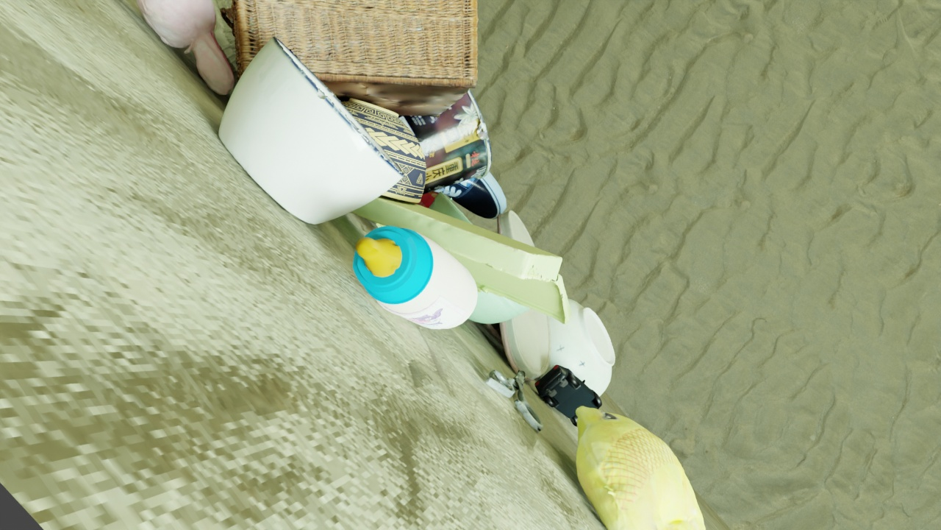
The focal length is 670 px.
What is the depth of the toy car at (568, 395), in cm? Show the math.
Edge pixels: (551, 368), (597, 409)
True size across the line of sight ≈ 7.0 cm
Apparent size = √((597 − 551)² + (409 − 368)²) = 62 px
Depth = focal length × true size ÷ apparent size = 670 × 7.0 ÷ 62 = 75.6 cm
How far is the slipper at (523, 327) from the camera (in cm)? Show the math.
Edge pixels: (502, 214), (532, 379)
True size across the line of sight ≈ 20.3 cm
Apparent size = √((532 − 502)² + (379 − 214)²) = 168 px
Depth = focal length × true size ÷ apparent size = 670 × 20.3 ÷ 168 = 81.0 cm
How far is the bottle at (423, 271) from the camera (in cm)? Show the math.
Edge pixels: (356, 244), (473, 310)
True size across the line of sight ≈ 8.3 cm
Apparent size = √((473 − 356)² + (310 − 244)²) = 134 px
Depth = focal length × true size ÷ apparent size = 670 × 8.3 ÷ 134 = 41.5 cm
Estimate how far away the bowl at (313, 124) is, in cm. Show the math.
Edge pixels: (252, 59), (374, 199)
True size across the line of sight ≈ 11.7 cm
Apparent size = √((374 − 252)² + (199 − 59)²) = 186 px
Depth = focal length × true size ÷ apparent size = 670 × 11.7 ÷ 186 = 42.1 cm
